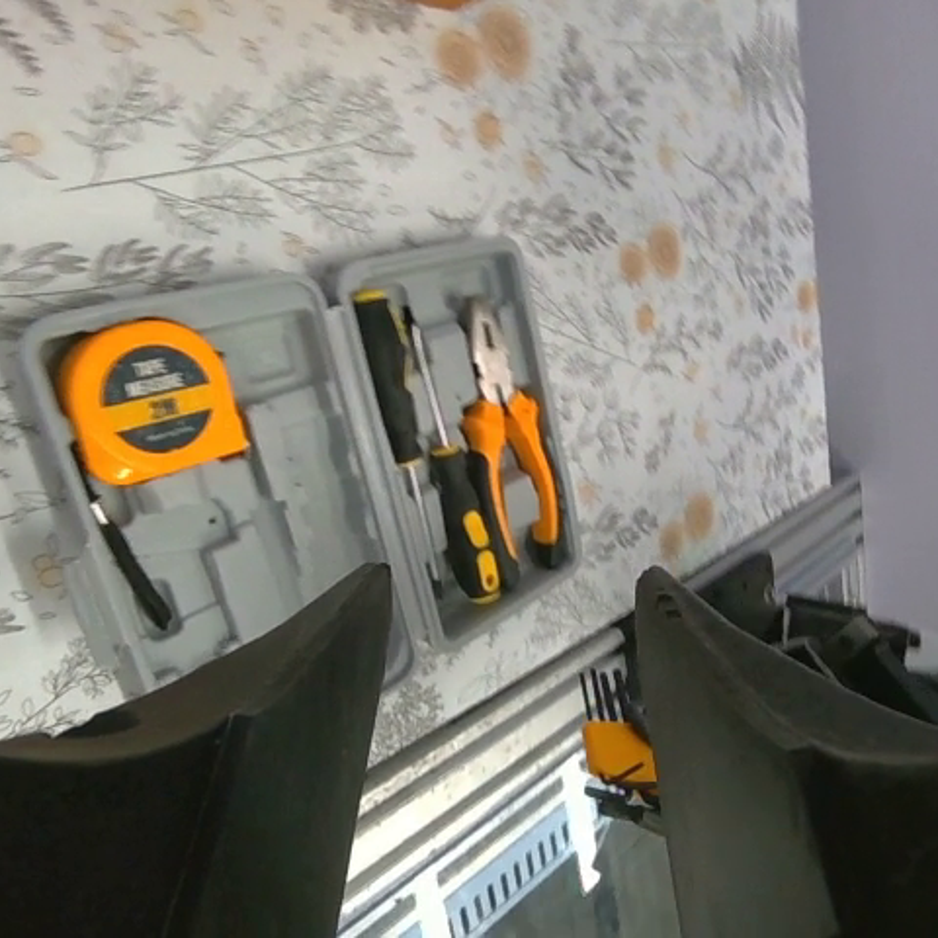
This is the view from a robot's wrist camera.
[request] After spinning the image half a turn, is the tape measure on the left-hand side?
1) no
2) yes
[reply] 1
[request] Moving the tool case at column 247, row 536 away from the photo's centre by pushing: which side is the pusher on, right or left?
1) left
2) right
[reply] 2
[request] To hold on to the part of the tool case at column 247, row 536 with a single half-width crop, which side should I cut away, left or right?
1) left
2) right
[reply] 2
